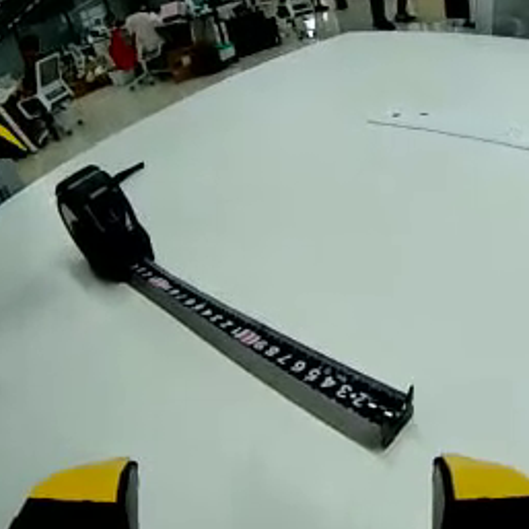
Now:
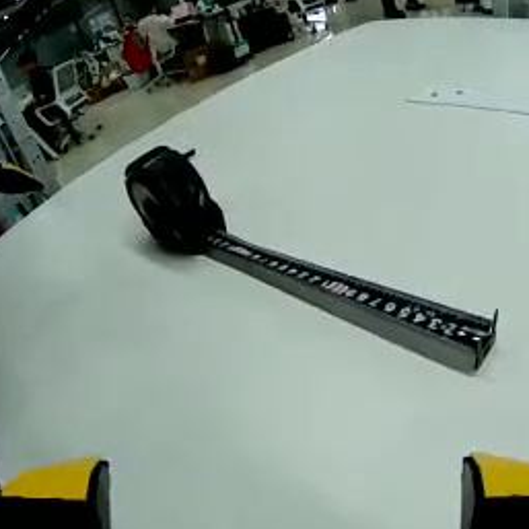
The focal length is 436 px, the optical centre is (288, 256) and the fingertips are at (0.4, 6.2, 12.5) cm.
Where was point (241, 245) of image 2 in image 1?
[163, 277]
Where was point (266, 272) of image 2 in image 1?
[183, 310]
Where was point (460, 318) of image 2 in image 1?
[372, 387]
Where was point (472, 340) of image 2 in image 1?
[382, 416]
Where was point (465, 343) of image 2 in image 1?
[373, 418]
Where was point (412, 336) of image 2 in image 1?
[319, 402]
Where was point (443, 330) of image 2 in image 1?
[352, 400]
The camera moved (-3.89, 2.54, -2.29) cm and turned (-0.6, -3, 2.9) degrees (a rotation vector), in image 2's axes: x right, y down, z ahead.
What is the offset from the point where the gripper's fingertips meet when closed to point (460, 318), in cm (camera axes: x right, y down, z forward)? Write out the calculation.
Match in image 1: (372, 387)
Lens distortion: noticeable, but triangulation still works here
With the camera's turn undone = (372, 387) rotated by (0.6, 3, -2.9) degrees = (402, 379)
Disparity in y = 379 - 318 = 61 px
Pixels from centre = 379 - 256 = 123 px
Depth = (focal length * move down - pixels from centre * move ahead) / disparity = (436 * 2.54 - 123 * (-2.29)) / 61 = (1107.44 - (-281.67)) / 61 = 1389.11 / 61 = 22.8 cm
Right of the camera ~ 9.6 cm
Down from the camera ~ 3.4 cm
Offset = (right, down, depth) - fingertips = (9.6, 3.4, 22.8) - (0.4, 6.2, 12.5) = (9.2, -2.8, 10.3) cm
Between the fingers? no
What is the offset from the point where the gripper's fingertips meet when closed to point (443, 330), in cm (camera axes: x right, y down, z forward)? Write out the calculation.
Match in image 1: (352, 400)
Lens distortion: small
With the camera's turn undone = (352, 400) rotated by (0.6, 3, -2.9) degrees = (382, 392)
Disparity in y = 392 - 330 = 62 px
Pixels from centre = 392 - 256 = 136 px
Depth = (focal length * move down - pixels from centre * move ahead) / disparity = (436 * 2.54 - 136 * (-2.29)) / 62 = (1107.44 - (-311.44)) / 62 = 1418.88 / 62 = 22.9 cm
Right of the camera ~ 8.6 cm
Down from the camera ~ 4.1 cm
Offset = (right, down, depth) - fingertips = (8.6, 4.1, 22.9) - (0.4, 6.2, 12.5) = (8.2, -2.1, 10.4) cm
Between the fingers? no
